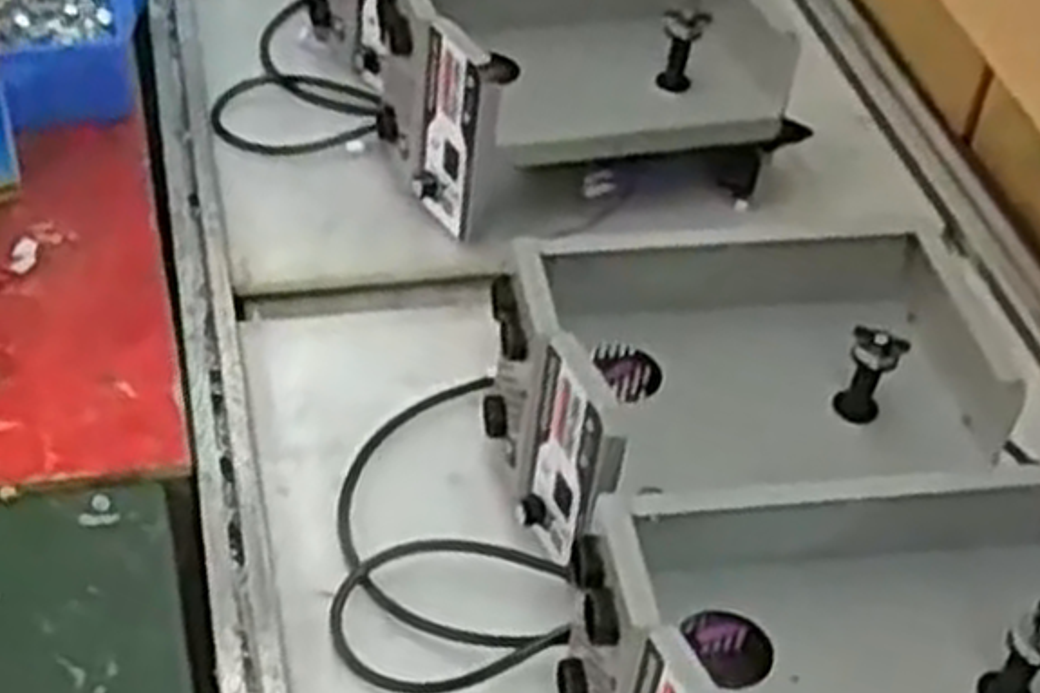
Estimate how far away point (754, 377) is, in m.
0.863
